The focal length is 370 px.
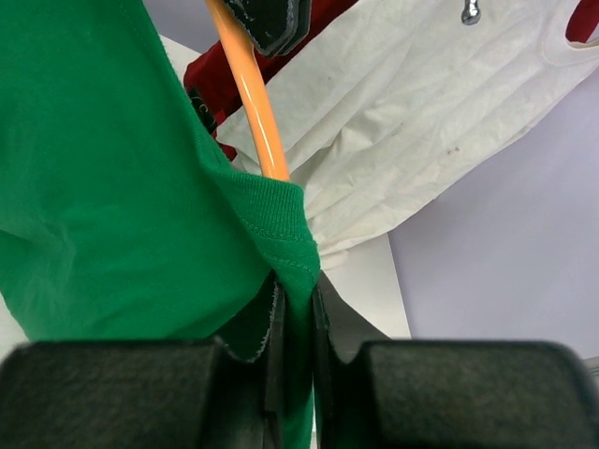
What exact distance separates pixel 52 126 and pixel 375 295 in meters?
0.56

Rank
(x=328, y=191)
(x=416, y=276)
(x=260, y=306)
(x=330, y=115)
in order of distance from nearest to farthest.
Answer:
1. (x=260, y=306)
2. (x=330, y=115)
3. (x=328, y=191)
4. (x=416, y=276)

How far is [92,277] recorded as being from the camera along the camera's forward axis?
0.535 feet

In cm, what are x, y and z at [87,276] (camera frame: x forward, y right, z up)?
(16.3, -9.7, -2.2)

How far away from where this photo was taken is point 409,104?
0.35 metres

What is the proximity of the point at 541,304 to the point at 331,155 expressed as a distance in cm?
36.4

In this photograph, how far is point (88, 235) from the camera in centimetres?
16.0

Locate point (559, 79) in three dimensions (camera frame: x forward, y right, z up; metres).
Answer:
(0.438, 0.310, 0.180)

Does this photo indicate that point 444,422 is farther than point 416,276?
No

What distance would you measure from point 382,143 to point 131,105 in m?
0.29

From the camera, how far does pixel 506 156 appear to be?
0.57 metres

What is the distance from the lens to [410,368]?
33 mm

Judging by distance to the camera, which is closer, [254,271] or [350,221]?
[254,271]

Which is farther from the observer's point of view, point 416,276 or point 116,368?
point 416,276

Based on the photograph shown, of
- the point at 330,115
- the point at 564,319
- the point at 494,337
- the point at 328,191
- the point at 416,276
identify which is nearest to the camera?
the point at 330,115

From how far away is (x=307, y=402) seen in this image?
4.47 inches

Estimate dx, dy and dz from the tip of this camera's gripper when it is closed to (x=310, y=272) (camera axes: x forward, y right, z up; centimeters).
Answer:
(-3.2, 0.4, 0.5)

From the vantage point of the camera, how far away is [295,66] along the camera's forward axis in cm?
26.1

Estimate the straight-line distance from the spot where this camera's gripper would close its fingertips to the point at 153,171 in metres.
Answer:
0.07

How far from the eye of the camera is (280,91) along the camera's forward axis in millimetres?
274

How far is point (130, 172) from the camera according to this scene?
0.15m

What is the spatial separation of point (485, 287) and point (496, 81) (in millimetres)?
319

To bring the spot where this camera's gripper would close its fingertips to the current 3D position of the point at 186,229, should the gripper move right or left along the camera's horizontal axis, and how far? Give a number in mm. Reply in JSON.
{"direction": "left", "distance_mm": 47}

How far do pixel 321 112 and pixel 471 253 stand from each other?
41.7cm

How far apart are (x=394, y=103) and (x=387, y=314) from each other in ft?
1.30

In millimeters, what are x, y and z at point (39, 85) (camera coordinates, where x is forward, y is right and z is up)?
(149, -108, 59)

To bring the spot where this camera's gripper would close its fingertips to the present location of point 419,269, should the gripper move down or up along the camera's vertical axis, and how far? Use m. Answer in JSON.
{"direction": "down", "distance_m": 0.056}
